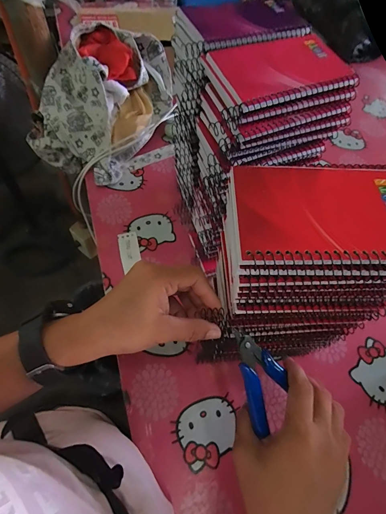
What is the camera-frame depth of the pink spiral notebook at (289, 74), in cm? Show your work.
Edges: (214, 87), (338, 57)
Actual span across the view ~ 12.9 cm
Apparent span = sqrt((338 - 214)**2 + (87 - 57)**2) = 128 px
Focal length ~ 300 px
Depth = focal length * actual span / apparent span = 300 * 12.9 / 128 = 30.2 cm
